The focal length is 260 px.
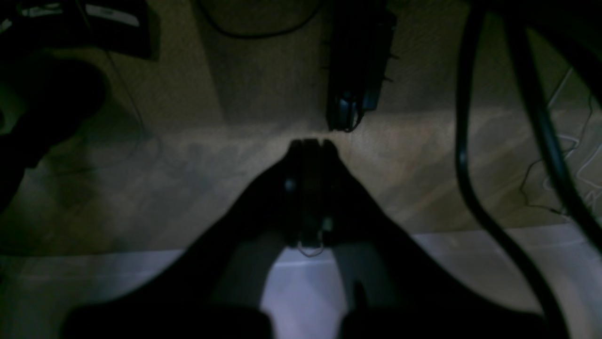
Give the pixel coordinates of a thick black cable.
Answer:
(463, 155)

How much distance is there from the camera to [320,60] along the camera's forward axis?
0.168 m
